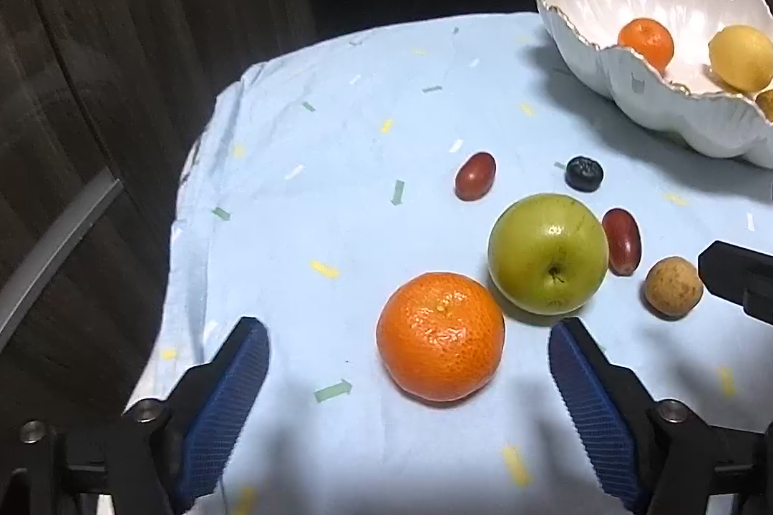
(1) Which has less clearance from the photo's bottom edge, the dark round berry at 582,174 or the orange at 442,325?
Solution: The orange.
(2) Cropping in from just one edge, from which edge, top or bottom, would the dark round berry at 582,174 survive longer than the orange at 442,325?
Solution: Bottom.
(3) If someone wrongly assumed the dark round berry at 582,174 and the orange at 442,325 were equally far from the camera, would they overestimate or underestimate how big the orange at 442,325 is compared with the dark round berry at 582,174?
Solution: Overestimate.
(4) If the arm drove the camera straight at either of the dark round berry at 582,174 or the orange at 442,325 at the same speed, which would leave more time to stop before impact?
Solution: The dark round berry.
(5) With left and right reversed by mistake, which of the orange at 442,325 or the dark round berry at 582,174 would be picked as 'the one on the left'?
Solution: The dark round berry.
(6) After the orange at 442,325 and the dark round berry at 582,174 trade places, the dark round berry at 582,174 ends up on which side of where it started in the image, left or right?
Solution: Left.
